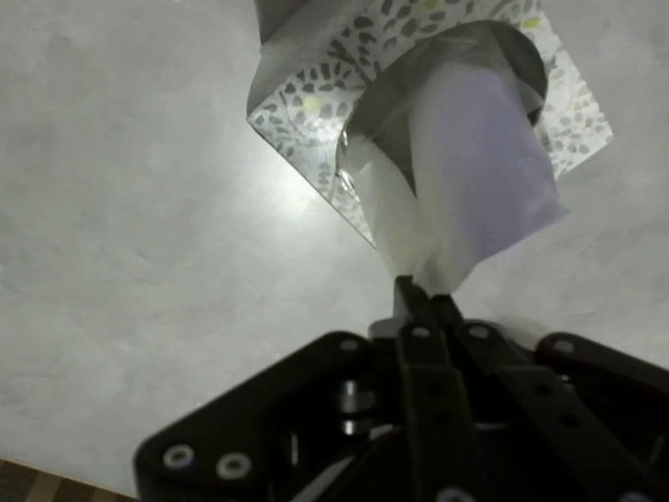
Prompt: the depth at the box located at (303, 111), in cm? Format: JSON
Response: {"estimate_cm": 20.4}

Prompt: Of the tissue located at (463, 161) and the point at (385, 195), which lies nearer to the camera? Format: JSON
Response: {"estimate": "tissue located at (463, 161)"}

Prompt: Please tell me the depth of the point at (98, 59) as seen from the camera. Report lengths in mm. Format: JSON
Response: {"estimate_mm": 317}

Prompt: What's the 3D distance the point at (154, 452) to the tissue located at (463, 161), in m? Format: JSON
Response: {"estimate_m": 0.123}

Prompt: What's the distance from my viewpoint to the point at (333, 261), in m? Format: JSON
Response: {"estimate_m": 0.409}

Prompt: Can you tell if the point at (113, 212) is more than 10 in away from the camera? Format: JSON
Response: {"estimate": true}

